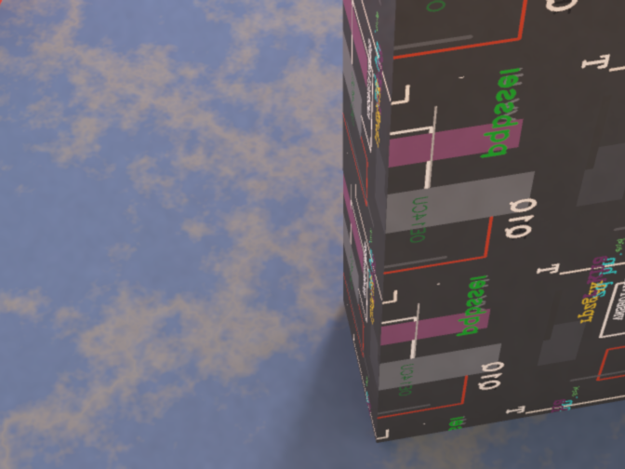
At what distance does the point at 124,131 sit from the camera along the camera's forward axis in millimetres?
542

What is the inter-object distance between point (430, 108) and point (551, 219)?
6.7cm

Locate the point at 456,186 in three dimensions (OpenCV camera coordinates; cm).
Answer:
(3.7, -1.2, 34.1)

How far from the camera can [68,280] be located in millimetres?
500

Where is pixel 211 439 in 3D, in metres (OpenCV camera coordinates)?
(-0.036, 0.072, 0.460)

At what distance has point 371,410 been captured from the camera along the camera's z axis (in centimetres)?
45.6

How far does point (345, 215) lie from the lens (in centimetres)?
44.0

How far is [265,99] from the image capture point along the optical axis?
0.550 m

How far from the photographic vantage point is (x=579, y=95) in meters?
0.320

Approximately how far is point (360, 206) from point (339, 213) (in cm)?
11.9

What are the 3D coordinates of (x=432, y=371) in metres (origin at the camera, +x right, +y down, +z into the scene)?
(0.039, 0.044, 0.422)

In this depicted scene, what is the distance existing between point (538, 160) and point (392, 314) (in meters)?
0.074

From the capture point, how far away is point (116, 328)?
487mm

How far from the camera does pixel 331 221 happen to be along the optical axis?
51.3cm

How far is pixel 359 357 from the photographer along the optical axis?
467 millimetres
